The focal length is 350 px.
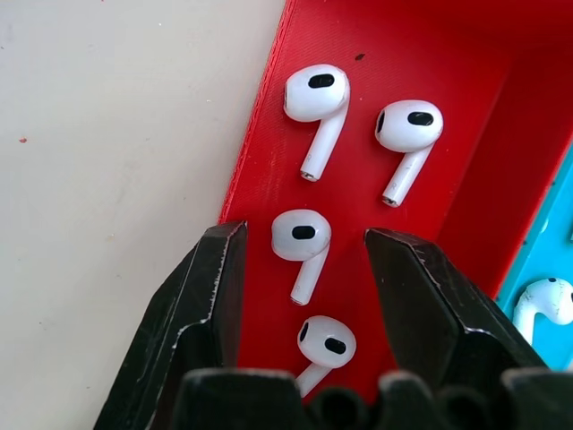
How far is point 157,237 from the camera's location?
4.37 inches

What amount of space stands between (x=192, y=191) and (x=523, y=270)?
121 millimetres

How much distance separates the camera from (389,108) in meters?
0.10

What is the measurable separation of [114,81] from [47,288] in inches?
2.66

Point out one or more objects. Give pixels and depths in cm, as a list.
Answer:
- earbuds (301,241): 10.0 cm

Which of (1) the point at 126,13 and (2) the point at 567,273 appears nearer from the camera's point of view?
(1) the point at 126,13

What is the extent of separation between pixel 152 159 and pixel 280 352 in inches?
3.02

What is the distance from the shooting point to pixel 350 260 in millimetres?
117

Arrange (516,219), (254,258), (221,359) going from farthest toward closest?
1. (254,258)
2. (516,219)
3. (221,359)

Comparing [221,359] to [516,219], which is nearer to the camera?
[221,359]

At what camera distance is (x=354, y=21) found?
0.330 ft

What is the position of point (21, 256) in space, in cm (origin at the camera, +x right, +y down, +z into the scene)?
(-8.0, 1.3, 10.7)

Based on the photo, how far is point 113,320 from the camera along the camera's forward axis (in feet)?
0.38

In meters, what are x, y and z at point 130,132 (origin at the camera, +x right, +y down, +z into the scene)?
(-0.045, -0.024, 0.104)

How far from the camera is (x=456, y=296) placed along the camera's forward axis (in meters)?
0.07

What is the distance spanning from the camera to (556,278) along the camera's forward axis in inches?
4.91

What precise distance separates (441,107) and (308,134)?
0.04 metres

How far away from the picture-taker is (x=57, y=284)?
0.11m
